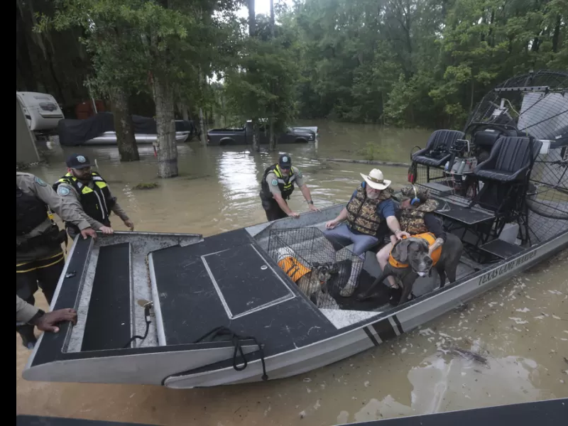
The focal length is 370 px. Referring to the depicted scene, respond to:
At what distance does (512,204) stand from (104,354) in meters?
5.05

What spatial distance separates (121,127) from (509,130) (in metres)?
12.8

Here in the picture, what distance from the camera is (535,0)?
17.0m

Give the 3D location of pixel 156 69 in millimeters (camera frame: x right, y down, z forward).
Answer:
(-3017, -3446, 9404)

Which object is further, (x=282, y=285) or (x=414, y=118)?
(x=414, y=118)

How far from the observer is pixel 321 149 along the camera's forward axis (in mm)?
17577

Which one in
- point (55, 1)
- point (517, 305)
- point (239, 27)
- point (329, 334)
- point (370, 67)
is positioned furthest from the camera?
point (370, 67)

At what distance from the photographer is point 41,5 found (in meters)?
18.2

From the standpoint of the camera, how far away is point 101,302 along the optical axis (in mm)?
3339

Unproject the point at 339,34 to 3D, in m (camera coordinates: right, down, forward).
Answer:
(4.81, -15.33, 31.30)

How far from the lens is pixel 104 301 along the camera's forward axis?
11.0ft

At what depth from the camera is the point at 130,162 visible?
555 inches

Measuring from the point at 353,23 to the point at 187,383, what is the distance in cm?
3326

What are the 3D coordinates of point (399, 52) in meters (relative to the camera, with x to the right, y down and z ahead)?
(9.36, -13.02, 28.95)

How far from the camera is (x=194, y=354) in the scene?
8.35 ft

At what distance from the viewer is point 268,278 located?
3653mm

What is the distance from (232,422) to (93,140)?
17250 mm

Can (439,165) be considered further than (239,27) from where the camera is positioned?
No

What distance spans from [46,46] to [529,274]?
76.9 ft

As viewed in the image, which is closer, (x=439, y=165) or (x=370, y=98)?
(x=439, y=165)

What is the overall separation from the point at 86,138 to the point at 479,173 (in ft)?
55.8

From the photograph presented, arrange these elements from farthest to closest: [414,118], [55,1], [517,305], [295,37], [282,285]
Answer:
[414,118] → [295,37] → [55,1] → [517,305] → [282,285]

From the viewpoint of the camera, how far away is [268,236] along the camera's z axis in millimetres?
4869
